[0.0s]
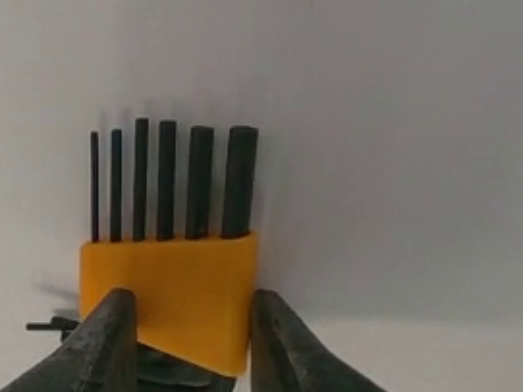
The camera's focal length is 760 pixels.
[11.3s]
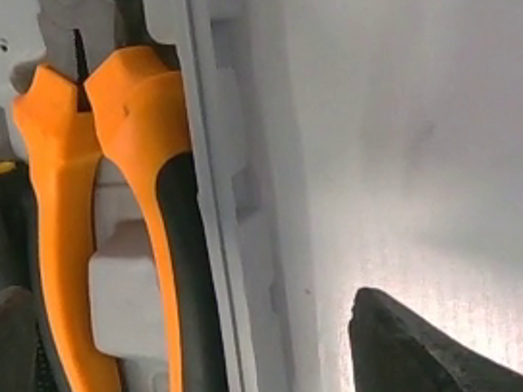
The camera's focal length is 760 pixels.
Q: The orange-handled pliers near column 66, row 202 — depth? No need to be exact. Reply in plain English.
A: The depth of the orange-handled pliers near column 66, row 202 is 185 mm.
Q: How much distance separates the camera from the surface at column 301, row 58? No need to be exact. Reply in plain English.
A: The surface at column 301, row 58 sits 171 mm from the camera.
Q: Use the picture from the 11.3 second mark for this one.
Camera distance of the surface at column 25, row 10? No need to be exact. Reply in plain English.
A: Relative to the camera, the surface at column 25, row 10 sits at a depth of 181 mm.
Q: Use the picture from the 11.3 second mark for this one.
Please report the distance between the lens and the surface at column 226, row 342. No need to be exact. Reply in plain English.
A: The surface at column 226, row 342 is at a depth of 167 mm.
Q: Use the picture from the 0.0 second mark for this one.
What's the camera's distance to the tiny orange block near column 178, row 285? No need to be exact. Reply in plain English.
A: Along the camera's viewing axis, the tiny orange block near column 178, row 285 is 144 mm out.
